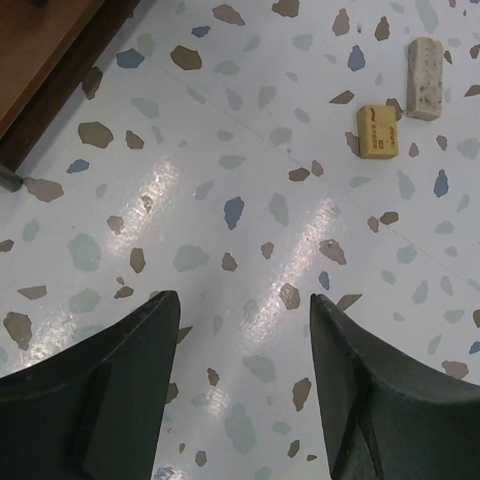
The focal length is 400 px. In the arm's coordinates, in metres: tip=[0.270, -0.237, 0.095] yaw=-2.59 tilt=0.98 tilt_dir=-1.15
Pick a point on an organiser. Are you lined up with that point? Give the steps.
Organiser: at (11, 46)
Spot straight below the gripper: (218, 296)
Error right in the picture ~ -0.099 m
Error up in the picture ~ 0.109 m
Picture right, in the arm's axes = (cos(yaw), sin(yaw)) = (cos(-2.59), sin(-2.59)) = (-0.852, -0.524)
Picture up, in the arm's axes = (-sin(yaw), cos(yaw)) = (0.524, -0.852)
Move = error right * picture right + error up * picture up = -0.099 * (-0.852, -0.524) + 0.109 * (0.524, -0.852) = (0.141, -0.041) m
Target = tip + move = (0.270, -0.237) + (0.141, -0.041) = (0.411, -0.278) m
Distance to move = sqrt(0.141**2 + (-0.041)**2) = 0.147 m
Lined up (within 0.02 m)? 0.147 >= 0.02, so no
